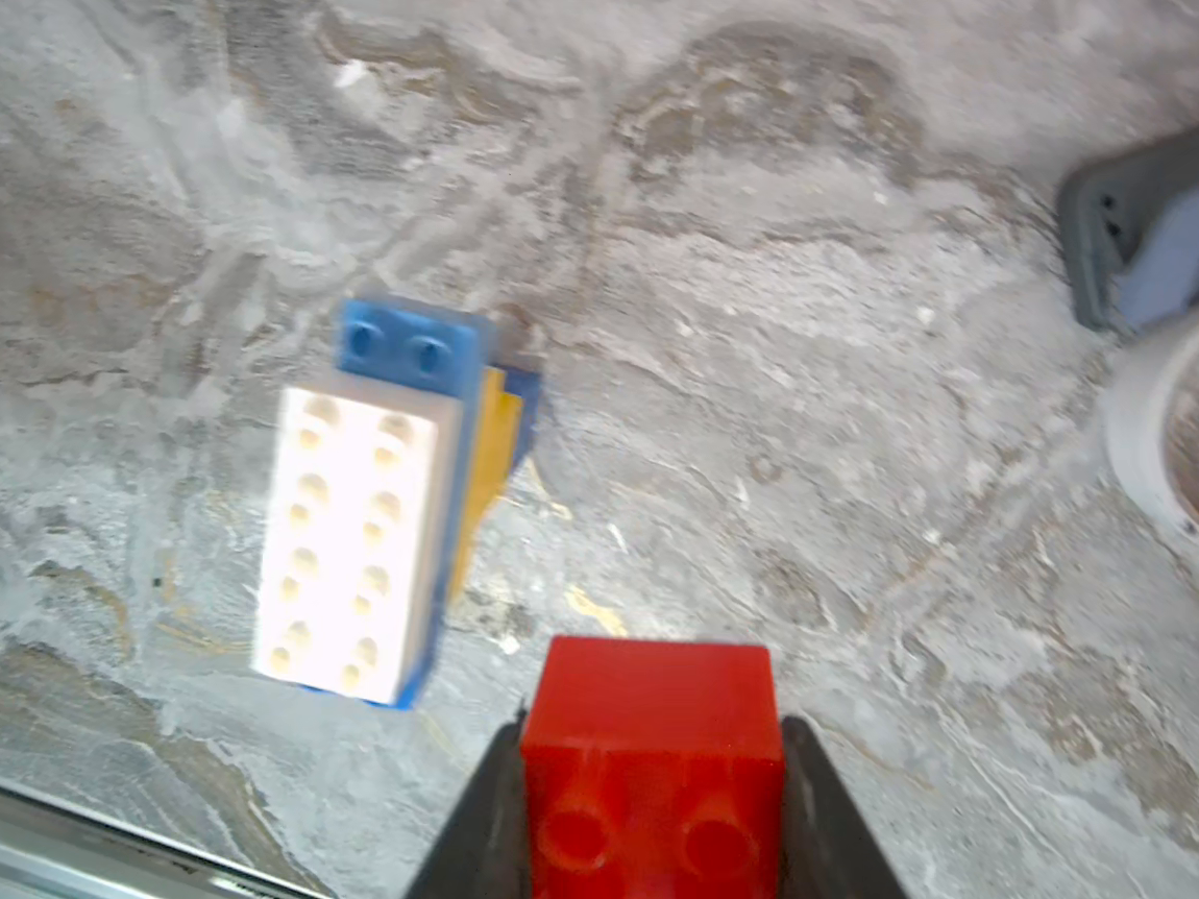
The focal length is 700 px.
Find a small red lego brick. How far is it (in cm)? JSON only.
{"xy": [651, 735], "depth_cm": 7.9}
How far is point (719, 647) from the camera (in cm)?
9.4
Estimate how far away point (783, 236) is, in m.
0.28
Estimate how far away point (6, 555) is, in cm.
30.3
